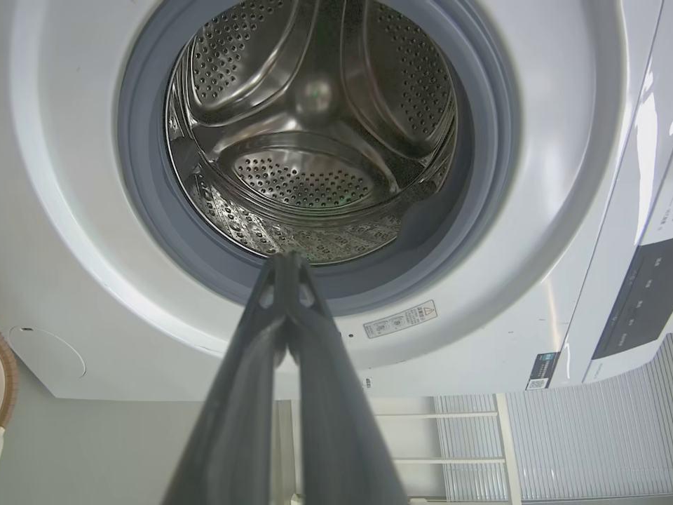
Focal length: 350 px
From this vantage point, how far off is the drum seen at (309, 140)? I need it in inches.
Answer:
Roughly 26.4 inches.
Estimate how far the surface at (75, 421) lies from the drum seen at (309, 140) in the physical scene. I need it in inches.
Answer:
Roughly 26.4 inches.
Tell me the distance between the camera and the surface at (83, 80). I need it in inches.
Answer:
Roughly 10.2 inches.
Work out which of the surface at (30, 297) and the surface at (465, 177) is closer to the camera.
Answer:
The surface at (465, 177).
For this photo, is the surface at (43, 275) or the surface at (75, 421) closer to the camera?
Answer:
The surface at (43, 275).
How far back from the lens is the surface at (113, 336)? I need it in inches.
Answer:
Roughly 15.9 inches.
